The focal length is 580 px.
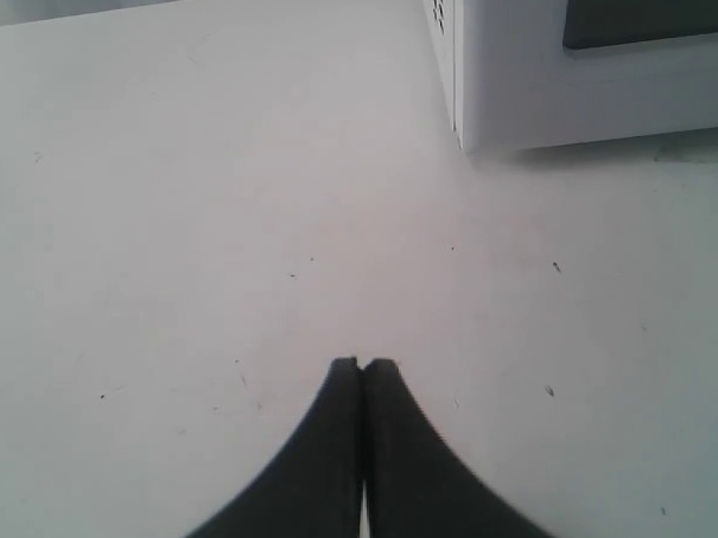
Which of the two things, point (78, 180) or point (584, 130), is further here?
point (78, 180)

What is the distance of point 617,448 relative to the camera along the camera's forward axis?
217mm

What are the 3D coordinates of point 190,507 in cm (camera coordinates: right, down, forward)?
(-6.0, 8.5, 21.4)

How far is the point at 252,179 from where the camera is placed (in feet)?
1.191

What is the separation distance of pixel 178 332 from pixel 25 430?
71mm

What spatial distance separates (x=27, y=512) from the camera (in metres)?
0.218

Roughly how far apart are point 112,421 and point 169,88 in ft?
1.017

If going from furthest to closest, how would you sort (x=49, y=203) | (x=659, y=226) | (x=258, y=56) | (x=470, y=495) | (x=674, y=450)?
(x=258, y=56) → (x=49, y=203) → (x=659, y=226) → (x=674, y=450) → (x=470, y=495)

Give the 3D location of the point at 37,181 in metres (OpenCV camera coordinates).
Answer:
(-0.210, -0.057, 0.382)

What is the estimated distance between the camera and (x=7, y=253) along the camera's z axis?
0.330 meters

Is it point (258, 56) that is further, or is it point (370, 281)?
point (258, 56)

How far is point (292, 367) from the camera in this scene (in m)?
0.255

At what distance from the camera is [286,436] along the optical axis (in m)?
0.232

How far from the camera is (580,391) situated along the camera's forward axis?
0.771ft

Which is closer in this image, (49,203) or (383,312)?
(383,312)

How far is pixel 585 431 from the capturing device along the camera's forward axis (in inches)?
8.77

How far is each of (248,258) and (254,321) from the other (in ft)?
0.148

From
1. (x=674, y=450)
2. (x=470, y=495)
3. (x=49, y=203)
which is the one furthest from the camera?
(x=49, y=203)

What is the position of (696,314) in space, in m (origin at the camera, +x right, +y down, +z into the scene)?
(0.146, 0.020, 0.258)

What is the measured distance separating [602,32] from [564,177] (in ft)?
0.302

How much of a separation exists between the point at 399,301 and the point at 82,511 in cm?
15.2

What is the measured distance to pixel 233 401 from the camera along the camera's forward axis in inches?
9.67

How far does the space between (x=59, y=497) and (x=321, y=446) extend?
18.3 centimetres
